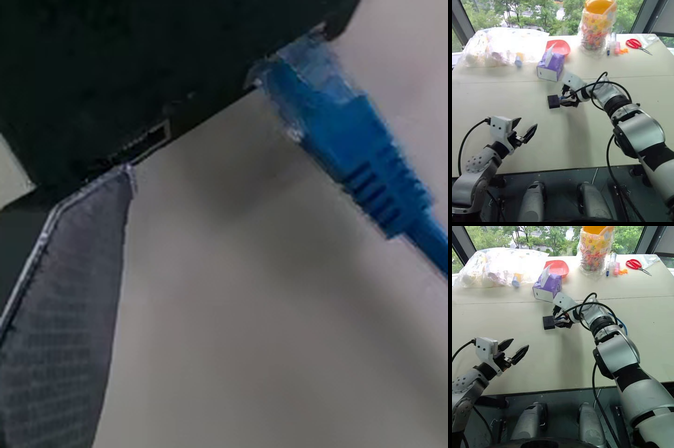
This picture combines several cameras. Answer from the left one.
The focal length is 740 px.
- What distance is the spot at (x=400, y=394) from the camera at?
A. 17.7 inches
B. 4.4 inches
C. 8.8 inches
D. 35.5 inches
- B.
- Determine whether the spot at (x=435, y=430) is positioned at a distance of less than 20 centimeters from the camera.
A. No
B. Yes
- B.
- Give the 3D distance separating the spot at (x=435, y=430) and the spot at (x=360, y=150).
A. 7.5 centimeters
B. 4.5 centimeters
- B.
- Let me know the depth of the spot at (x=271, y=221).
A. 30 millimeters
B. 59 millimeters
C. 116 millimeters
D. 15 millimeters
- C.
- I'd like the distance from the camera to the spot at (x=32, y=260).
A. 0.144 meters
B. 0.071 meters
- B.
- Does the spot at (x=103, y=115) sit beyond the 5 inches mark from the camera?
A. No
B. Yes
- A.
